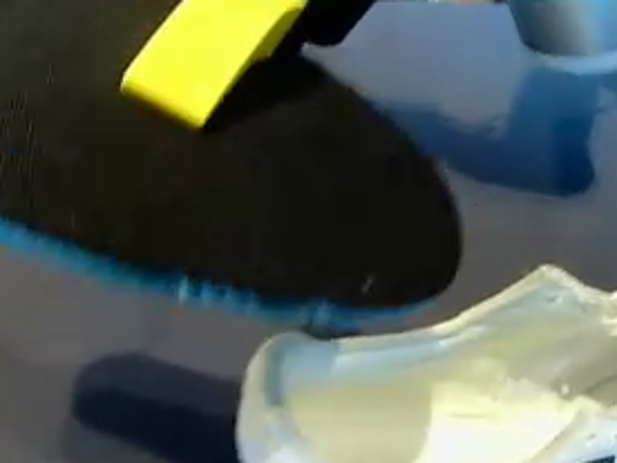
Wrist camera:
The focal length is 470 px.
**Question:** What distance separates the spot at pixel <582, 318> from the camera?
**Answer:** 15.8cm

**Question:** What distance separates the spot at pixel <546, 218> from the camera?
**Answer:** 35.2cm

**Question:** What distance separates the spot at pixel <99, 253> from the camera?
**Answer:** 6.8cm

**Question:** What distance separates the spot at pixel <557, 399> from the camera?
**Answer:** 20.2cm

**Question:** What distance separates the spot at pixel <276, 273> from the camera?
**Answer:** 7.9cm

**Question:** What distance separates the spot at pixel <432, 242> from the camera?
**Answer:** 10.0cm

